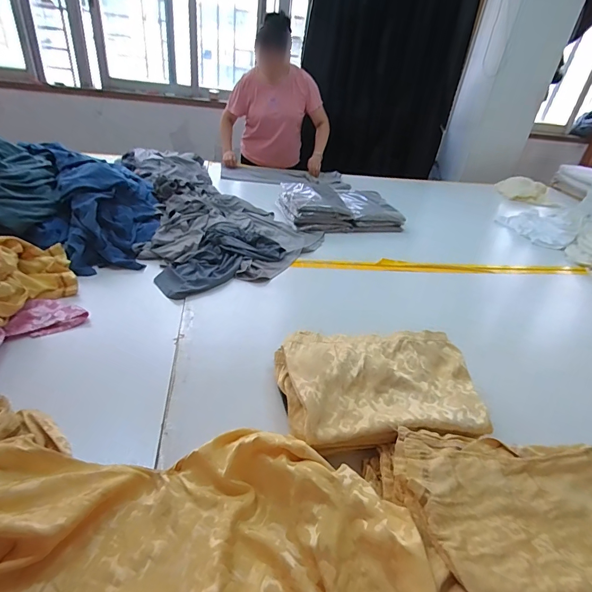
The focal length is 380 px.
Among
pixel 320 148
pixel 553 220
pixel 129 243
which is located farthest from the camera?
pixel 320 148

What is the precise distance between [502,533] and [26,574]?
658 mm

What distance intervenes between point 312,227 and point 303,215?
0.217ft

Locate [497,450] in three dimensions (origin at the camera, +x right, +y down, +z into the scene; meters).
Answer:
(0.357, 0.273, 0.665)

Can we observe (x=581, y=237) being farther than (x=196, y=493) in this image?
Yes

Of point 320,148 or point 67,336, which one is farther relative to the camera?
point 320,148

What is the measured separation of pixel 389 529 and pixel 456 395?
13.12 inches

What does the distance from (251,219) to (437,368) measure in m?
1.000

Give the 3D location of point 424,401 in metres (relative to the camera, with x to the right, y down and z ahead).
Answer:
(0.258, 0.211, 0.753)

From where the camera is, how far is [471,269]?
1.507 meters

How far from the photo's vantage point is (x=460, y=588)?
0.489 m

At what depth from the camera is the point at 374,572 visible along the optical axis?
0.522m

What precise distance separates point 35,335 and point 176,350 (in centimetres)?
34.4

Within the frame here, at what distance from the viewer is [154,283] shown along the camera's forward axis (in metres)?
1.132

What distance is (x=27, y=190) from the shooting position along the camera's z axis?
3.974ft

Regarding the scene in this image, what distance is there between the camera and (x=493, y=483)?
1.978 ft

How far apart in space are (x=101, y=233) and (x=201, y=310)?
44.4 centimetres

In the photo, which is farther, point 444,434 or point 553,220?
point 553,220

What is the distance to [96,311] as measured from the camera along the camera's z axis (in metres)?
1.002

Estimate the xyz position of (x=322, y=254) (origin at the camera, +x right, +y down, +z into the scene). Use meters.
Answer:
(0.103, -0.163, 1.471)

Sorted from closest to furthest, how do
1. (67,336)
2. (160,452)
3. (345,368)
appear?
(160,452)
(345,368)
(67,336)

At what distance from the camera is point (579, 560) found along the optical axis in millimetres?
523

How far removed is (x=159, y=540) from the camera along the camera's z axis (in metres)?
0.558
